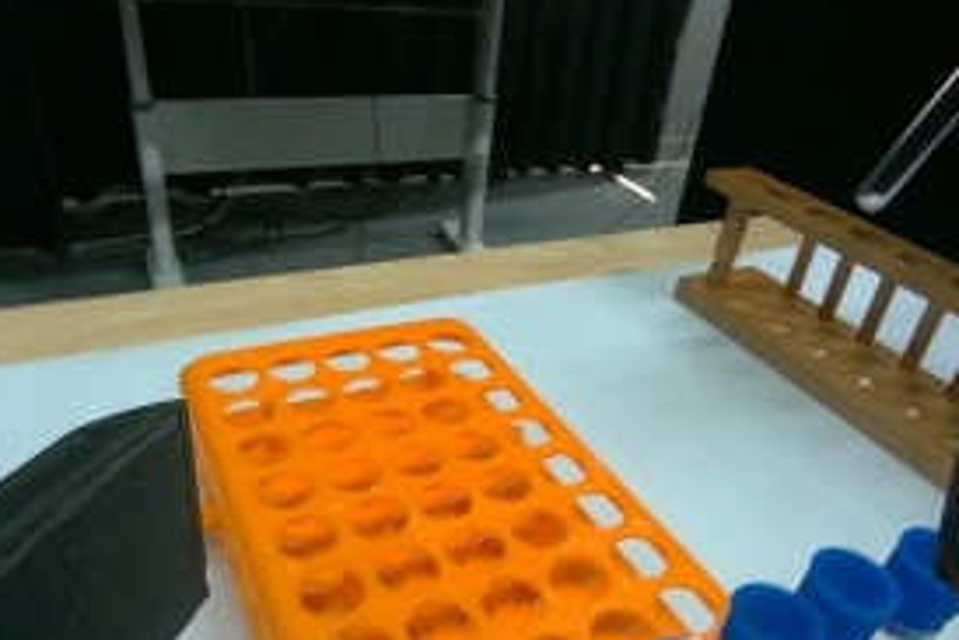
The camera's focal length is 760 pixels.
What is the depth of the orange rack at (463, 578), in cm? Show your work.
True span ~ 12.3 cm
Opposite edges: (258, 636), (628, 497)
Apparent span = sqrt((628 - 258)**2 + (636 - 497)**2) = 395 px
Depth = focal length * true span / apparent span = 760 * 12.3 / 395 = 23.7 cm
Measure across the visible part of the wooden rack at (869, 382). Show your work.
True span ~ 8.9 cm
Opposite edges: (862, 427), (942, 260)
Apparent span = sqrt((942 - 862)**2 + (427 - 260)**2) = 185 px
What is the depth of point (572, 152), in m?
2.629
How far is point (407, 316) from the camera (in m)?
0.437
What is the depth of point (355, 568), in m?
0.216
